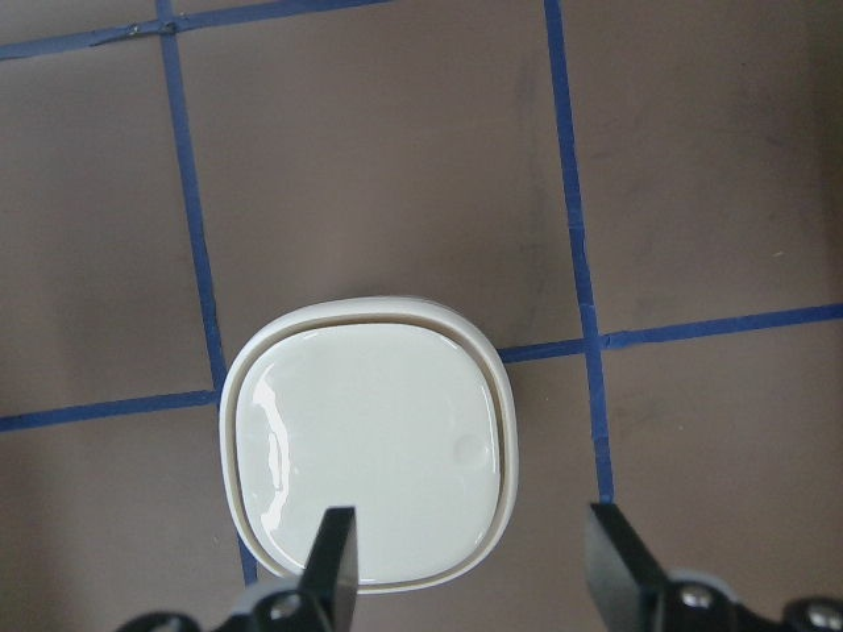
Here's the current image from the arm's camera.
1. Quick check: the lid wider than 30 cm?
No
